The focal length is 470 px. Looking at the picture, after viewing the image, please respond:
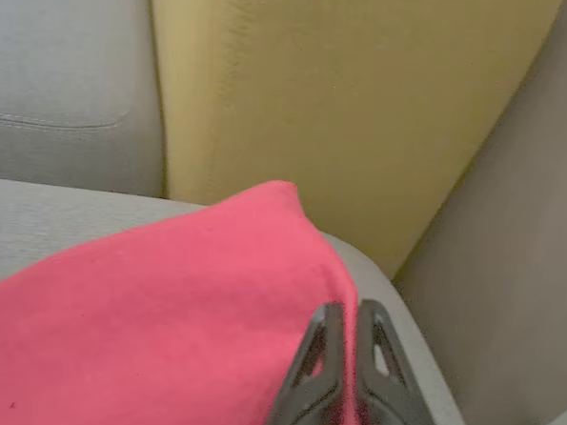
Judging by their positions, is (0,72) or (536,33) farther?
(0,72)

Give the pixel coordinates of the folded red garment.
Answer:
(48, 384)

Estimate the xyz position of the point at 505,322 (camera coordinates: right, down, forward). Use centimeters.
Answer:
(24.9, 12.2, 49.2)

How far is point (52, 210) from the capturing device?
1.037 feet

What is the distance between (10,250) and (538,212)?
1.504 ft

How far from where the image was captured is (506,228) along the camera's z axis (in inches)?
19.81

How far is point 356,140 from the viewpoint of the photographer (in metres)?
0.435

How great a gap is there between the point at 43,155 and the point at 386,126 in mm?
301

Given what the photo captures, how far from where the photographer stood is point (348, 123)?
423 mm

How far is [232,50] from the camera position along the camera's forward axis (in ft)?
1.305

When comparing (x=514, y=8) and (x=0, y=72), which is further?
(x=0, y=72)

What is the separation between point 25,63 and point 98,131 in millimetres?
94

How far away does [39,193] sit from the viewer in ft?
1.088

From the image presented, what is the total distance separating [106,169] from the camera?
0.467 m

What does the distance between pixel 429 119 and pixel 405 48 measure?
0.072m

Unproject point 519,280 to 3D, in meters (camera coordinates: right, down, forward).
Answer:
(0.257, 0.072, 0.481)

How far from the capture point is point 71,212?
32.0 cm
